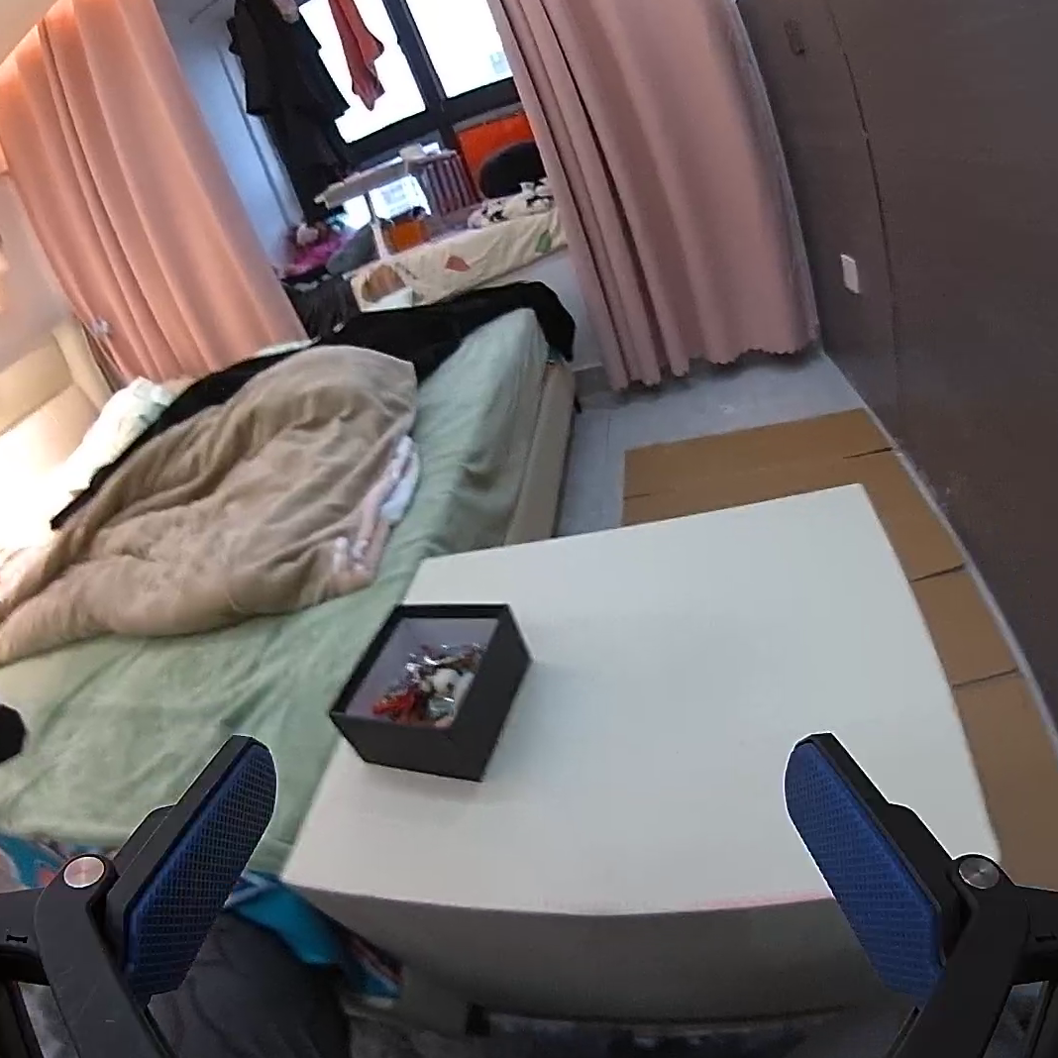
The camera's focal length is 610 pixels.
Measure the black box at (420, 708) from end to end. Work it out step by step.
True size: about 13.3 cm
Endpoints: (396, 767), (464, 605)
Size in pixels = sqrt((464 - 396)^2 + (767 - 605)^2) = 176 px
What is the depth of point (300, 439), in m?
0.868
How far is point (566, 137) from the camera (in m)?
1.402
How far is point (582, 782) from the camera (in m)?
0.369
